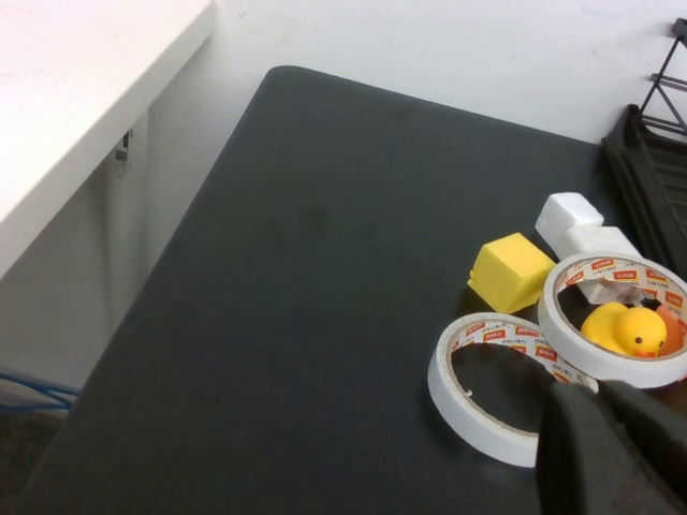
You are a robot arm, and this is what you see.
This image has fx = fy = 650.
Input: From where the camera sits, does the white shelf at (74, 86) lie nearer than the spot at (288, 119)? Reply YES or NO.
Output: YES
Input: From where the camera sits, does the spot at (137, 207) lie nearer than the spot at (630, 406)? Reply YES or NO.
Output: NO
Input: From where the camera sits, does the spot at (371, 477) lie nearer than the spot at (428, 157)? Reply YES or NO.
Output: YES
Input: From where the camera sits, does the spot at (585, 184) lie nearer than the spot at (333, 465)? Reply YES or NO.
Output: NO
